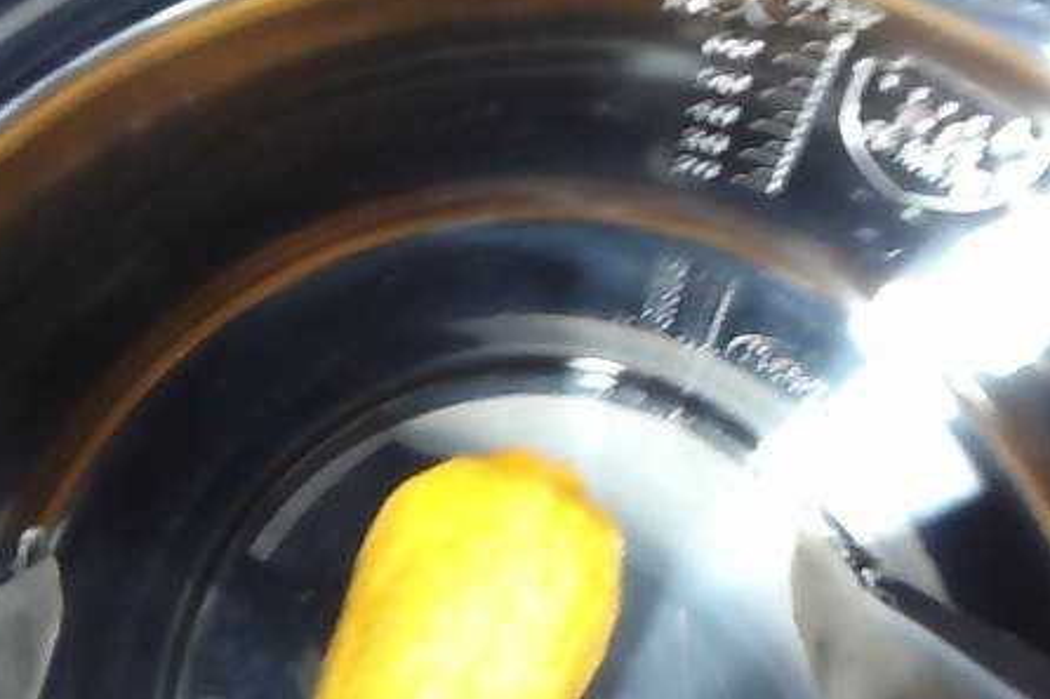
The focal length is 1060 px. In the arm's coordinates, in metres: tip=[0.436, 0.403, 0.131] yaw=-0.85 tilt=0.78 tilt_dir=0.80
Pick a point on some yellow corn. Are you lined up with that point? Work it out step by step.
Yellow corn: at (462, 669)
Spot straight below the gripper: (441, 591)
Gap right in the picture ≈ 0.003 m
Gap up in the picture ≈ -0.010 m
Picture right, in the arm's axes = (cos(yaw), sin(yaw)) = (cos(-0.85), sin(-0.85)) = (0.660, -0.751)
Picture up, in the arm's axes = (-sin(yaw), cos(yaw)) = (0.751, 0.660)
Move = gap right × picture right + gap up × picture up = 0.003 × (0.660, -0.751) + (-0.010) × (0.751, 0.660) = (-0.006, -0.009) m
Target = tip + move = (0.436, 0.403) + (-0.006, -0.009) = (0.430, 0.394) m
Length of the move = √((-0.006)² + (-0.009)²) = 0.011 m
Lined up (within 0.02 m)? 0.011 < 0.02, so yes
